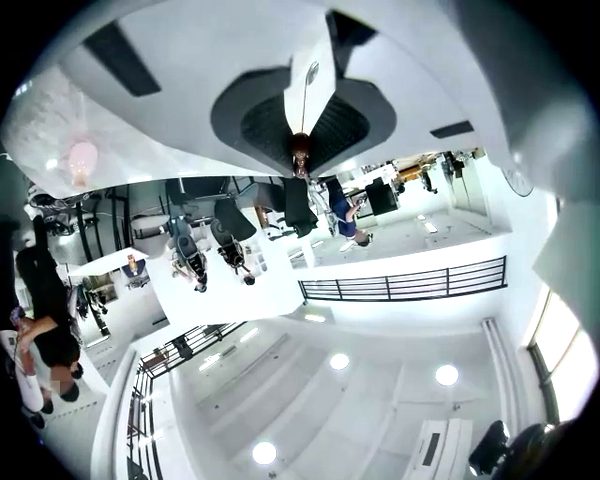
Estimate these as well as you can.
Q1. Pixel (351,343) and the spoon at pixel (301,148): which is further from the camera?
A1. Pixel (351,343).

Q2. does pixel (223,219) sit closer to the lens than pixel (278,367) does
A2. Yep.

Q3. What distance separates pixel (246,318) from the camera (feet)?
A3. Roughly 10.8 feet.

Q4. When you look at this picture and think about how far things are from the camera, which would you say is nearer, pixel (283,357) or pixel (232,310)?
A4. Pixel (232,310).

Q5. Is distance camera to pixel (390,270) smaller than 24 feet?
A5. Yep.

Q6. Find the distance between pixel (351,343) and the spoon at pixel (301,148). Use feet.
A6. Roughly 19.8 feet.

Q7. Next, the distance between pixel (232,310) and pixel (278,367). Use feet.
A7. Roughly 12.4 feet.

